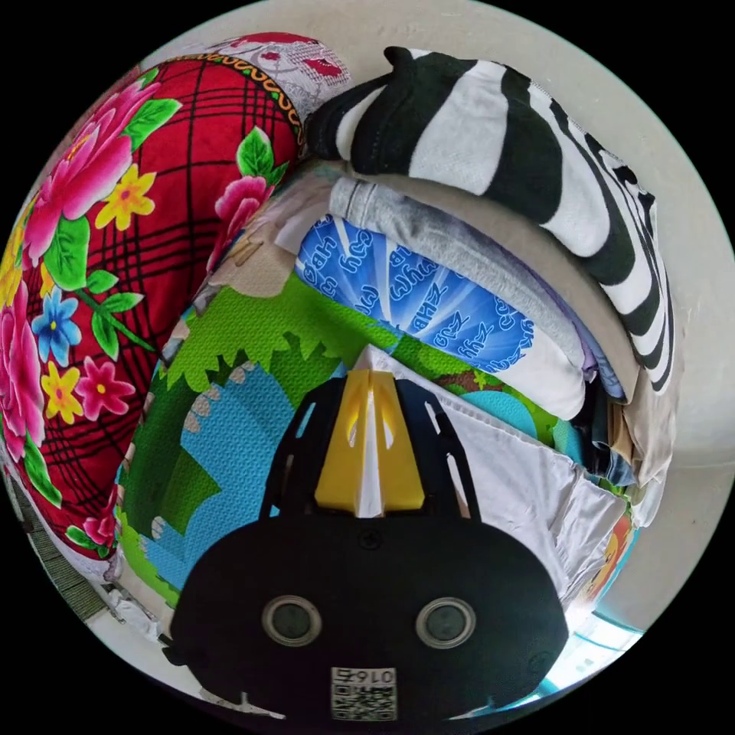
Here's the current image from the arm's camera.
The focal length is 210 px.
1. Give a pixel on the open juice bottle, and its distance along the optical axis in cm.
I don't see the open juice bottle anywhere in the frame.
